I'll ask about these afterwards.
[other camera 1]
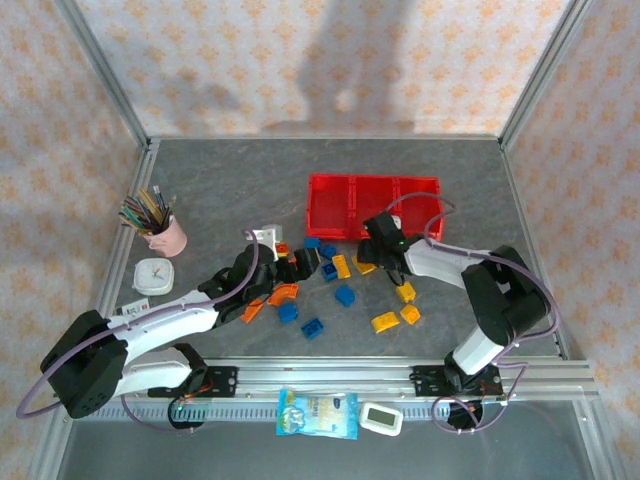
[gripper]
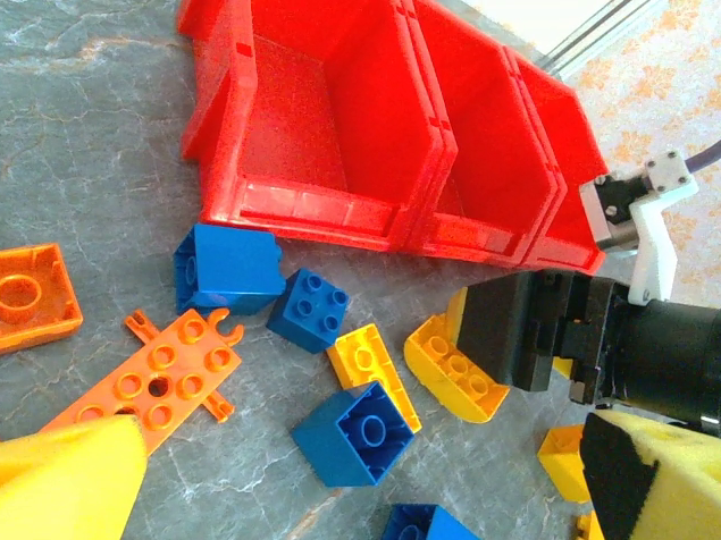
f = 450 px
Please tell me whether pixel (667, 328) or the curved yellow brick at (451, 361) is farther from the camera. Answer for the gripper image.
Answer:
The curved yellow brick at (451, 361)
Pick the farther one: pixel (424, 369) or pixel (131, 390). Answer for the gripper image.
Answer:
Pixel (424, 369)
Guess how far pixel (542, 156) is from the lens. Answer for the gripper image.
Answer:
Roughly 32.5 cm
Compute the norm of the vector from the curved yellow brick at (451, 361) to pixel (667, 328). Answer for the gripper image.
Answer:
Roughly 11.2 cm
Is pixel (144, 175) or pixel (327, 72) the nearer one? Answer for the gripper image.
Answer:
Pixel (144, 175)
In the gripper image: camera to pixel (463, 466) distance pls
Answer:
Roughly 27.0 cm
